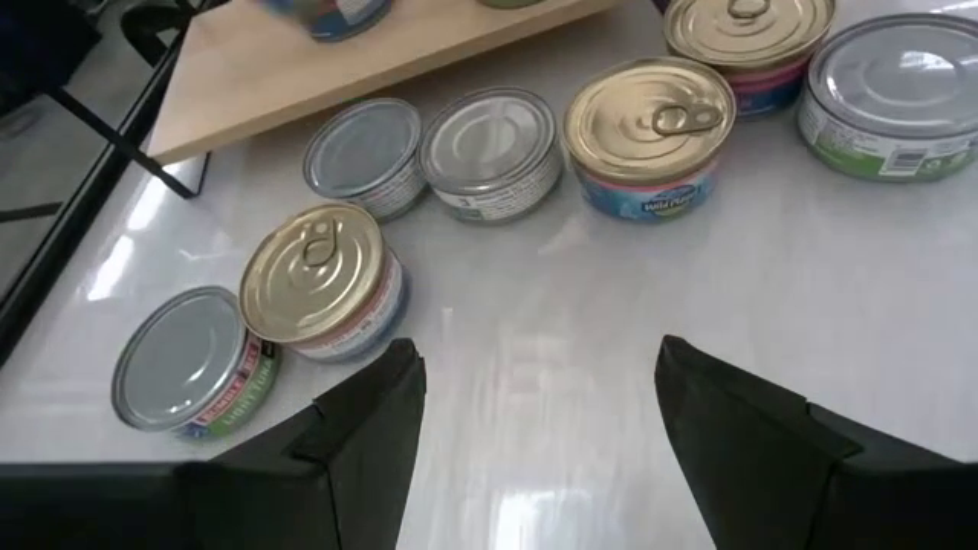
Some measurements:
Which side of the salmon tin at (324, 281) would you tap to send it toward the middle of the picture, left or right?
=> Left
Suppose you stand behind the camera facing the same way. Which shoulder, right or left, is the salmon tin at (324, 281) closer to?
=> Left
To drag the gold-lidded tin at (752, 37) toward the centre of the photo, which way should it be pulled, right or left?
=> Left
